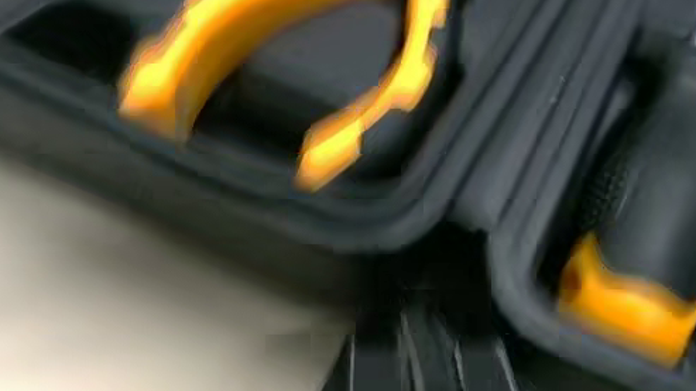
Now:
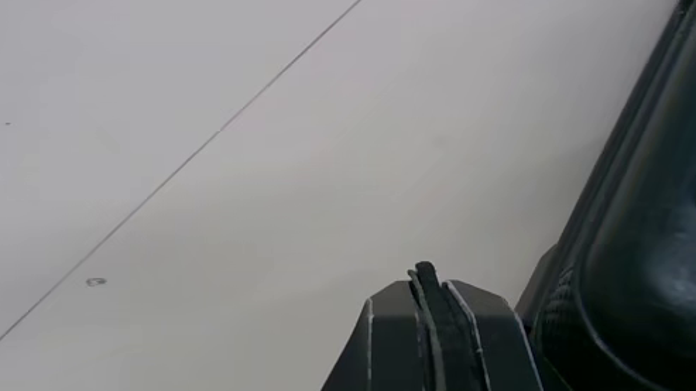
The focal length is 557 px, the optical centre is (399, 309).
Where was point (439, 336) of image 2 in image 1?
on the gripper
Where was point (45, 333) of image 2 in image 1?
out of view
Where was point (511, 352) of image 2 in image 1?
on the gripper
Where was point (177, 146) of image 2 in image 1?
out of view
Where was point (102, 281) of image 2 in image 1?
out of view
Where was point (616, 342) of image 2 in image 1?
moved
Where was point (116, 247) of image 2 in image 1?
out of view
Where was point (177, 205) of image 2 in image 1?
out of view
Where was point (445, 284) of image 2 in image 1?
on the gripper
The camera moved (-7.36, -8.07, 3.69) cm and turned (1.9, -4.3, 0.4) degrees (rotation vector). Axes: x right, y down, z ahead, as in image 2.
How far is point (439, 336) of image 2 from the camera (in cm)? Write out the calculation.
Same point in image 1: it moves with the camera, so can't triangulate
Depth: about 6.8 cm
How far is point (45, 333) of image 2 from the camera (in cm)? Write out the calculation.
Same point in image 1: out of view, so can't triangulate
Depth: about 13.6 cm
